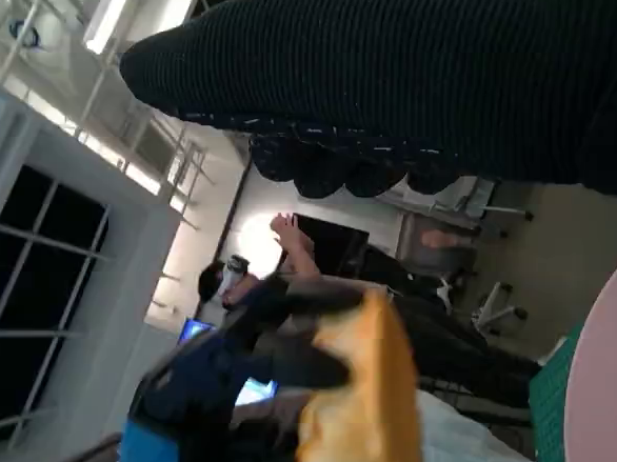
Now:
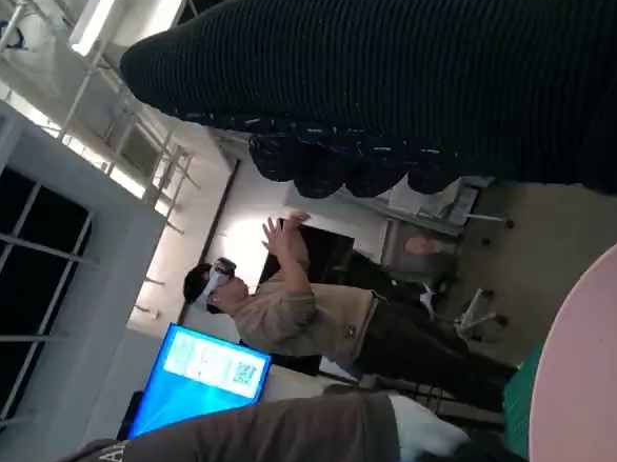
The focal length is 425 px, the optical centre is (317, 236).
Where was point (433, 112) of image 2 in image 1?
on the gripper
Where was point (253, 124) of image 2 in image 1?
on the gripper
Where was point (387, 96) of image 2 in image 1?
on the gripper
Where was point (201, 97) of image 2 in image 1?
on the gripper
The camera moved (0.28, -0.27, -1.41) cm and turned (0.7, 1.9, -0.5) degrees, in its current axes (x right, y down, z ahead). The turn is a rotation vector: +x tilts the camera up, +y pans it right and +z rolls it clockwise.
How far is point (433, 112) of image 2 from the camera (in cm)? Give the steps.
Match in image 1: it moves with the camera, so can't triangulate
Depth by eye ~ 7.2 cm
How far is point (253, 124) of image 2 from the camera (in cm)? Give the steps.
Match in image 1: it moves with the camera, so can't triangulate
Depth by eye ~ 8.9 cm
